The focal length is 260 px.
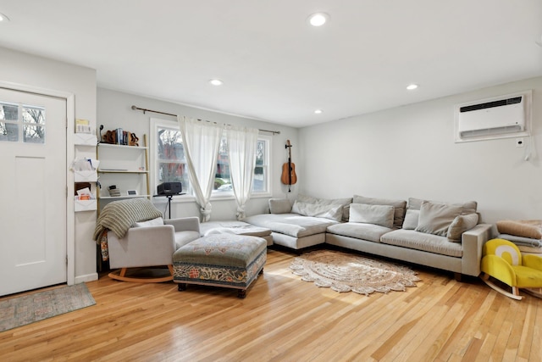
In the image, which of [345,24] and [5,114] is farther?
[5,114]

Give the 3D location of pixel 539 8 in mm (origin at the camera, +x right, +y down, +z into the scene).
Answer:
(2016, -1293, 1931)

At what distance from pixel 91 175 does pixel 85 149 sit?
31 centimetres

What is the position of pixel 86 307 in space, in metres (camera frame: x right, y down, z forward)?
(-1.71, 1.17, 2.38)

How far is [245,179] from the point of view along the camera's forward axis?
5.12 metres

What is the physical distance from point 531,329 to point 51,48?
4.93 metres

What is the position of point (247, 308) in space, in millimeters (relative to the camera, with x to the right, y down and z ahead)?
(-216, 1176, 2375)

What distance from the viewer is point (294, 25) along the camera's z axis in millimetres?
2162

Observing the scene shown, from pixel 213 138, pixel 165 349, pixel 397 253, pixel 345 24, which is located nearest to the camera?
pixel 165 349

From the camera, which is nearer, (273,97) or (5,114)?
(5,114)

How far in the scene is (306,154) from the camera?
6086 millimetres

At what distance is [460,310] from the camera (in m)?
2.33

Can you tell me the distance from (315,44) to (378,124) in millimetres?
2819

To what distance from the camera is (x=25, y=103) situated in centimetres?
264

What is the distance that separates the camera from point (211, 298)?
101 inches

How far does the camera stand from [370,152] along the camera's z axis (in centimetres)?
491

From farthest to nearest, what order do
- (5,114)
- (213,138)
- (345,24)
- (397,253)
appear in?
(213,138), (397,253), (5,114), (345,24)

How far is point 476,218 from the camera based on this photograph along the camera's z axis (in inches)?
131

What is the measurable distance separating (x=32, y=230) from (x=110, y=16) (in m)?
2.28

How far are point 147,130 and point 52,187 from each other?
1.55 m

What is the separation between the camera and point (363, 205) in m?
4.49

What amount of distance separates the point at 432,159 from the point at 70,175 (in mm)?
4988

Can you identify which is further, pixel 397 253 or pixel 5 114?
pixel 397 253
